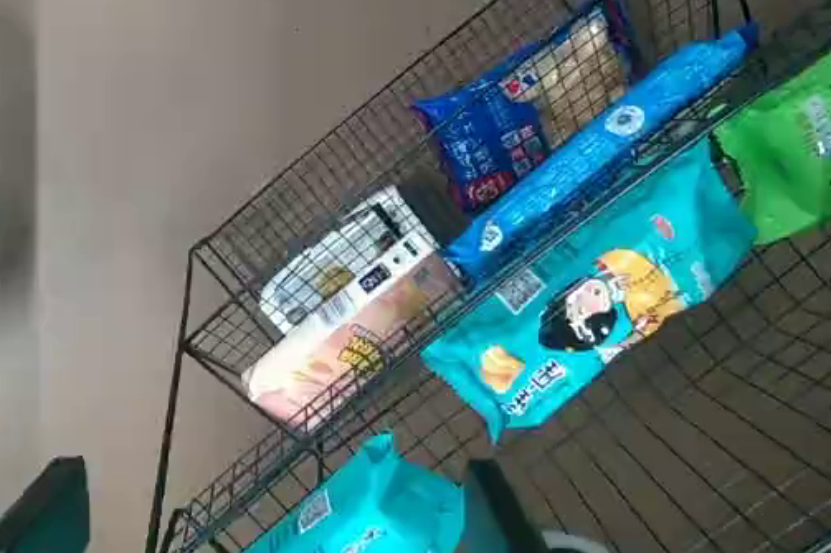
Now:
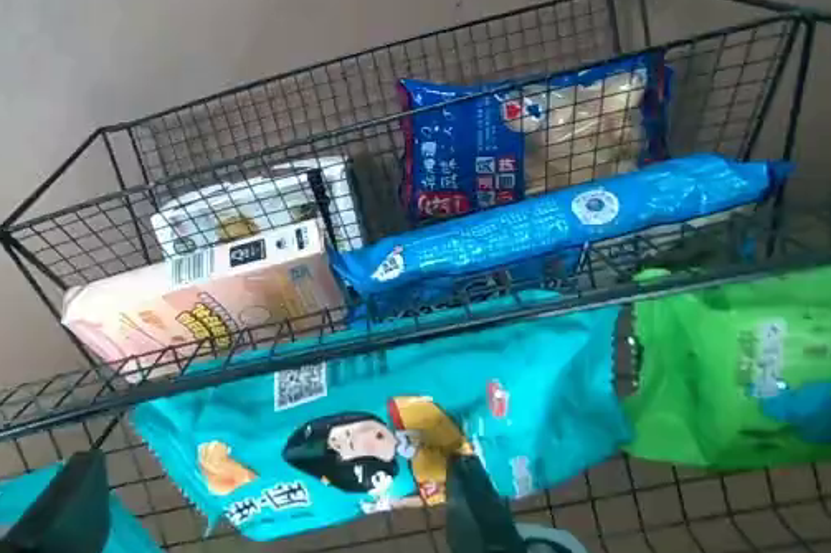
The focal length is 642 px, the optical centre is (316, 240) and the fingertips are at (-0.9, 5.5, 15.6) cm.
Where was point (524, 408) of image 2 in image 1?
[684, 225]
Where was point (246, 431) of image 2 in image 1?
[506, 333]
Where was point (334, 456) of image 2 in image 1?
[570, 325]
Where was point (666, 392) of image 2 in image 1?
[764, 185]
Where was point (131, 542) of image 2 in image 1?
[435, 486]
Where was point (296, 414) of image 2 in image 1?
[531, 308]
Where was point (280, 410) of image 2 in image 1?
[518, 312]
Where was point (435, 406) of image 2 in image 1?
[627, 250]
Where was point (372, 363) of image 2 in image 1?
[564, 252]
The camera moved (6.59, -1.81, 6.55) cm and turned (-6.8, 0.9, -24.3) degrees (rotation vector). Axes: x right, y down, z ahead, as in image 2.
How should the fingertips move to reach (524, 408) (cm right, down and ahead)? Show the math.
Same point in image 1: (684, 225)
Lens distortion: small
Corrected for the turn = (684, 225) rotated by (6.8, -0.9, 24.3) degrees = (659, 301)
Disparity in x = 659 − 524 = 135 px
Pixels from centre = 659 − 316 = 343 px
Depth = (focal length × move right − pixels from centre × move ahead) / disparity = (642 × 6.59 − 343 × 6.55) / 135 = (4230.78 − 2246.65) / 135 = 1984.13 / 135 = 14.7 cm
Right of the camera = (x − centre x) × depth / focal length = (524 − 316) × 14.7 / 642 = 4.8 cm
Down from the camera = (y − centre y) × depth / focal length = (408 − 240) × 14.7 / 642 = 3.8 cm
Offset = (right, down, depth) − fingertips = (4.8, 3.8, 14.7) − (-0.9, 5.5, 15.6) = (5.7, -1.7, -0.9) cm
Is that point where the fingertips would close? no
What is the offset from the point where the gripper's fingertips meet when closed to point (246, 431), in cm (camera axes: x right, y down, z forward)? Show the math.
Same point in image 1: (506, 333)
Lens distortion: small
Corrected for the turn = (506, 333) rotated by (6.8, -0.9, 24.3) degrees = (454, 324)
Disparity in x = 454 − 246 = 208 px
Pixels from centre = 454 − 316 = 138 px
Depth = (focal length × move right − pixels from centre × move ahead) / disparity = (642 × 6.59 − 138 × 6.55) / 208 = (4230.78 − 903.9) / 208 = 3326.88 / 208 = 16.0 cm
Right of the camera = (x − centre x) × depth / focal length = (246 − 316) × 16.0 / 642 = -1.7 cm
Down from the camera = (y − centre y) × depth / focal length = (431 − 240) × 16.0 / 642 = 4.8 cm
Offset = (right, down, depth) − fingertips = (-1.7, 4.8, 16.0) − (-0.9, 5.5, 15.6) = (-0.8, -0.7, 0.4) cm
Is that point where the fingertips would close? maybe
